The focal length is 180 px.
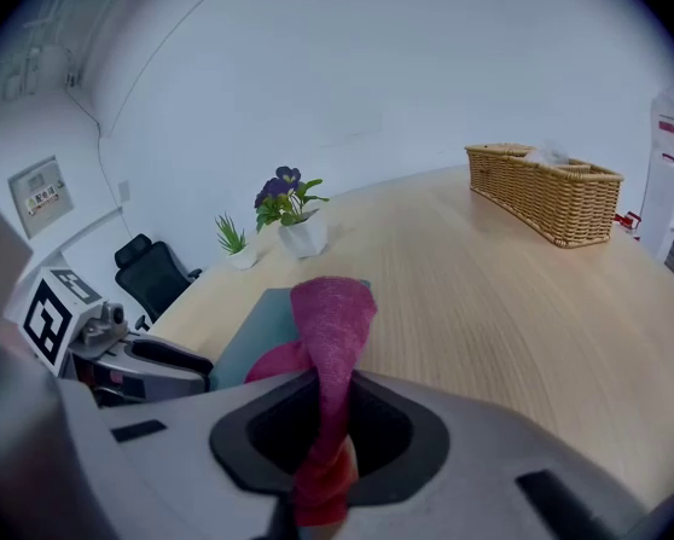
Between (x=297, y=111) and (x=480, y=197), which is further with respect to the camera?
(x=297, y=111)

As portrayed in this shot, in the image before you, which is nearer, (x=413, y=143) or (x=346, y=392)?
(x=346, y=392)

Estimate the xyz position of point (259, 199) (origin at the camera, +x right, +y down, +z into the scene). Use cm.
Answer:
(-12.9, -11.8, 28.0)

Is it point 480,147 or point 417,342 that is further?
point 480,147

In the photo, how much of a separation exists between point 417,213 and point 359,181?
1.860 feet

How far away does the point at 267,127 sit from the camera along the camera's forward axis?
720 mm

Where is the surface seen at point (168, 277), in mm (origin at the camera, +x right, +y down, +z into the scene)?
(-1450, 47, 1220)

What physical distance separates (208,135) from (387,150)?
963 millimetres

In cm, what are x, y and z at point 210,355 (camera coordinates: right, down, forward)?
(-16.9, 11.4, 19.8)

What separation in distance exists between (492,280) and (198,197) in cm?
144.6

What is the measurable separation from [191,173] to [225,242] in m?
1.02

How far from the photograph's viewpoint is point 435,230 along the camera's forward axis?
267 millimetres

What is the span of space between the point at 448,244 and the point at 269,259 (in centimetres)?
35.5

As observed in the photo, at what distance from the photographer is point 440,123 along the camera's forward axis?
598mm

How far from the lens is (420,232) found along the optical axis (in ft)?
0.90

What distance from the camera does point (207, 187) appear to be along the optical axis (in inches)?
37.02

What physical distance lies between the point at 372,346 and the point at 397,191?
1.687 feet

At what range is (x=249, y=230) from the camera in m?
1.07

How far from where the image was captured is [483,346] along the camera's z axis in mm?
109

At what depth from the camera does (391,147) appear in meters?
0.70

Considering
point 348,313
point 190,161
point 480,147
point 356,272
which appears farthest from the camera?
point 190,161

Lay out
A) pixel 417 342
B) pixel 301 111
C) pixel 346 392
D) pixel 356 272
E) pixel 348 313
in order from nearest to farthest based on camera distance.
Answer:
pixel 346 392 → pixel 348 313 → pixel 417 342 → pixel 356 272 → pixel 301 111

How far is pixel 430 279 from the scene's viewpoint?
186mm
